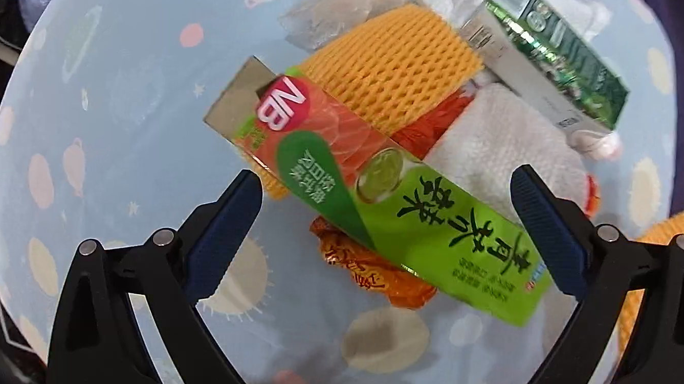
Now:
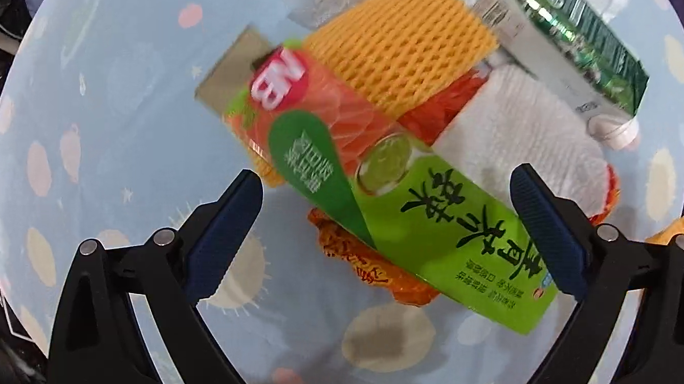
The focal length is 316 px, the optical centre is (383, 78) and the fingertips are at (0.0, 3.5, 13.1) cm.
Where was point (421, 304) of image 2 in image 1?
[416, 307]
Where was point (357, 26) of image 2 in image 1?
[352, 51]
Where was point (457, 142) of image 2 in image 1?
[445, 157]
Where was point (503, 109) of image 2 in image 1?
[489, 126]
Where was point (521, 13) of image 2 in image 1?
[504, 37]
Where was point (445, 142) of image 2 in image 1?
[435, 158]
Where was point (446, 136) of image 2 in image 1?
[435, 152]
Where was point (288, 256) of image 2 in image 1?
[290, 259]
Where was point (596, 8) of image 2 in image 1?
[578, 29]
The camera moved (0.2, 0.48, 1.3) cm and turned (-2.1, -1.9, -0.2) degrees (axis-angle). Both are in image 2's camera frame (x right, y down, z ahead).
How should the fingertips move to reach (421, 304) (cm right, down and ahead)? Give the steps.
Match in image 1: (416, 307)
Lens distortion: too large to triangulate
Depth by eye ~ 12.8 cm
Right of the camera ~ 1.9 cm
Down from the camera ~ 11.4 cm
From the fingertips = (right, down, depth) - fingertips = (1.9, 11.4, 12.8) - (0.0, 3.5, 13.1) = (1.9, 7.9, -0.3) cm
Between the fingers? no
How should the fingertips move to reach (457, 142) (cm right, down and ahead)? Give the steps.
Match in image 1: (445, 157)
Lens distortion: small
With the camera's turn undone = (445, 157) rotated by (2.1, 1.9, 0.2) degrees = (455, 146)
Shift in y = 146 - 142 = 4 px, too small to triangulate
Depth by eye ~ 13.9 cm
Right of the camera = (x - centre x) * depth / focal length = (457 - 383) * 13.9 / 316 = 3.3 cm
Down from the camera = (y - centre y) * depth / focal length = (142 - 78) * 13.9 / 316 = 2.8 cm
From the fingertips = (right, down, depth) - fingertips = (3.3, 2.8, 13.9) - (0.0, 3.5, 13.1) = (3.3, -0.7, 0.8) cm
Between the fingers? maybe
